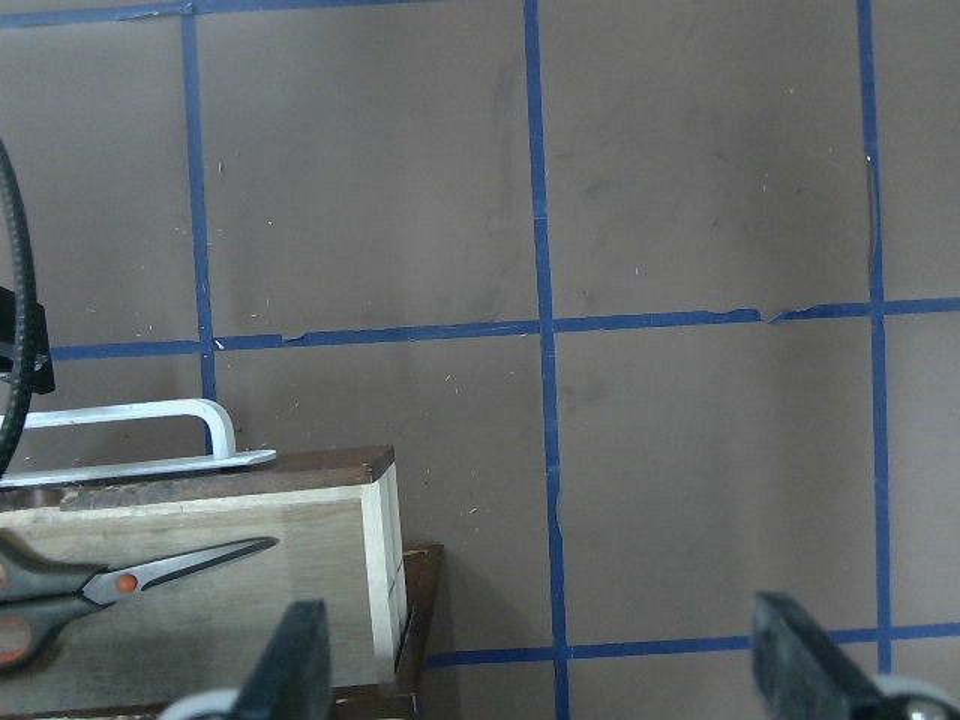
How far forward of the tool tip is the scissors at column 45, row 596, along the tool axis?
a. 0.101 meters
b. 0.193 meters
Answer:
b
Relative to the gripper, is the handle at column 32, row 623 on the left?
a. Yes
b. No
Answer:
a
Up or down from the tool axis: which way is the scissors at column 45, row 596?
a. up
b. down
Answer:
b
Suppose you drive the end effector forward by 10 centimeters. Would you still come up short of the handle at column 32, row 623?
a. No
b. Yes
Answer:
b
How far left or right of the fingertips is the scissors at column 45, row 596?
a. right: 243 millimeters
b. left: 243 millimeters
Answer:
b
